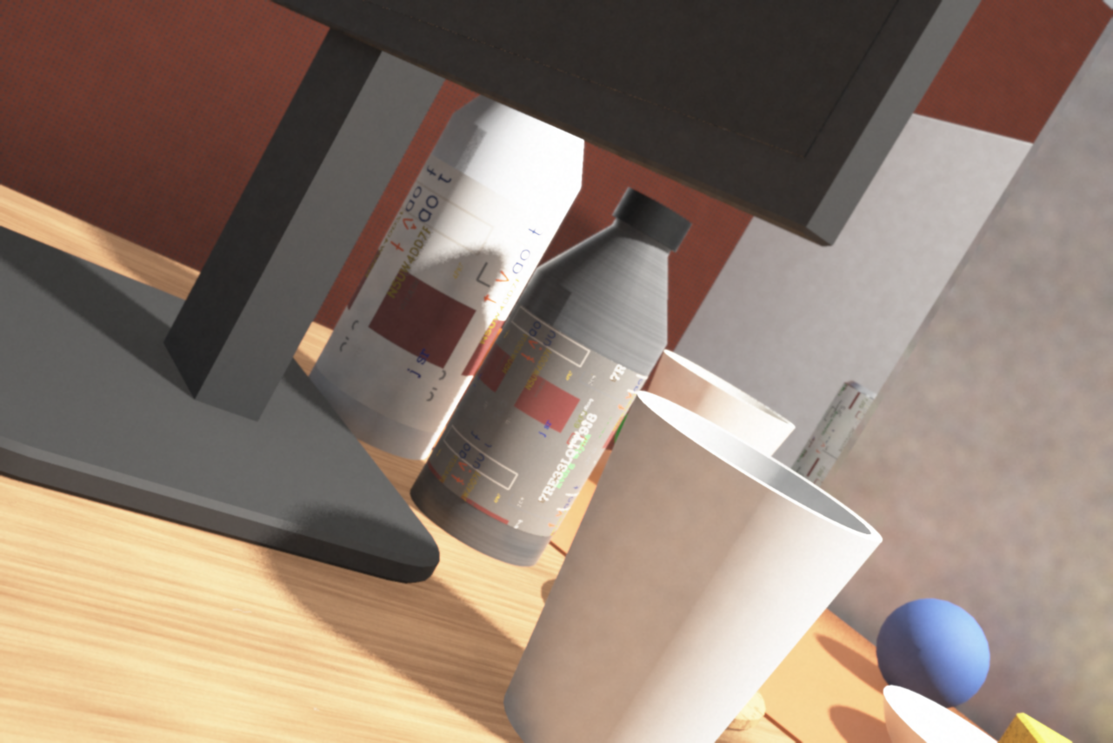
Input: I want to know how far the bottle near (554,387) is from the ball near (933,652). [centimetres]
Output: 26.8
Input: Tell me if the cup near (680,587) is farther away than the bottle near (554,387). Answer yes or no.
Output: no
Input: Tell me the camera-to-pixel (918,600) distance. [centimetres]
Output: 58.1
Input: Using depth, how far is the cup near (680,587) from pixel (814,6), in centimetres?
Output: 14.5
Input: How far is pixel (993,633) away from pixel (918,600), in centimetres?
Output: 7.9
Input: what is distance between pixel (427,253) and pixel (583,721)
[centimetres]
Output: 24.5
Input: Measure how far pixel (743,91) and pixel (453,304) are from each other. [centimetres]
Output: 28.3
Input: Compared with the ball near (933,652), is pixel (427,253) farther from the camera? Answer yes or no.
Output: no
